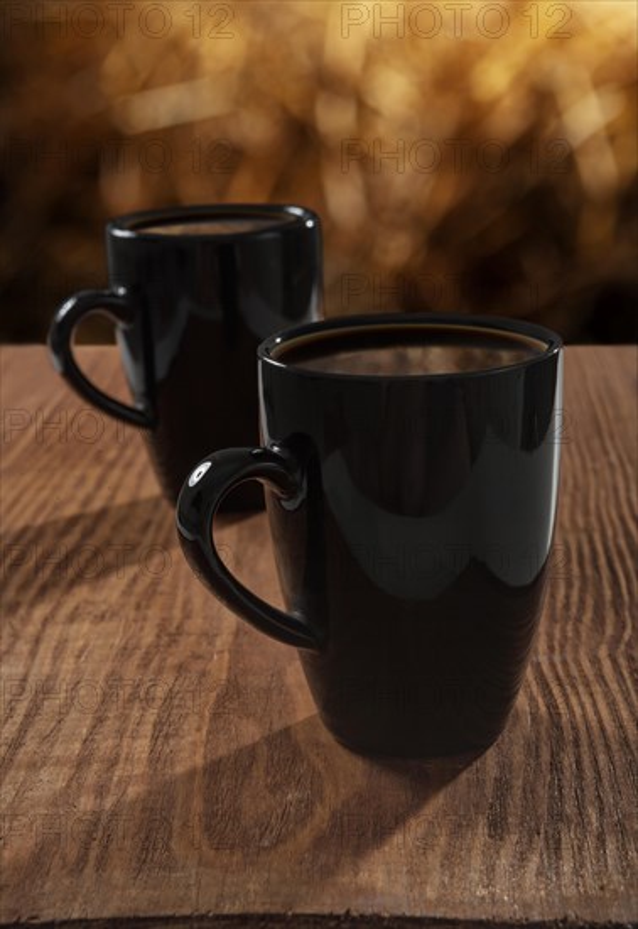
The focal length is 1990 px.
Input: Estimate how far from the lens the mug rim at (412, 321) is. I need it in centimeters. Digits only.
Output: 63.3
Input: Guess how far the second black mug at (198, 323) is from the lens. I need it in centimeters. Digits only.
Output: 76.5
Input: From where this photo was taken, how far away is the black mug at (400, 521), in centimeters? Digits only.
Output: 57.6
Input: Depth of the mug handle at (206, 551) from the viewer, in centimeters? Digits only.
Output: 57.6
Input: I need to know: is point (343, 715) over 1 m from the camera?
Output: no
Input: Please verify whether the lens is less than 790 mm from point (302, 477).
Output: yes
